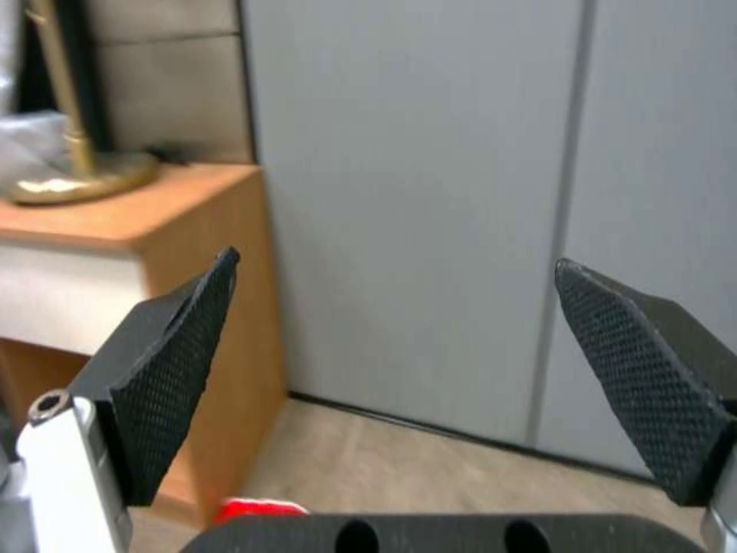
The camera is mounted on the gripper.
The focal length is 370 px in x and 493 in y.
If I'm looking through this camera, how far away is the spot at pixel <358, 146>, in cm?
Looking through the camera, the spot at pixel <358, 146> is about 68.1cm away.

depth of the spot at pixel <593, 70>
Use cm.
The depth at the spot at pixel <593, 70> is 54.1cm.

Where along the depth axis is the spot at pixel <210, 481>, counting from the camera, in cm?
From the viewpoint of this photo, the spot at pixel <210, 481> is 64.8cm away.

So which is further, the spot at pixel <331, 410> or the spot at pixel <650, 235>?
Given the spot at pixel <331, 410> and the spot at pixel <650, 235>, the farther one from the lens is the spot at pixel <331, 410>.

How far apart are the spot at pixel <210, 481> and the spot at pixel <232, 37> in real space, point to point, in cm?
Measured point to point, the spot at pixel <210, 481> and the spot at pixel <232, 37> are 60.2cm apart.

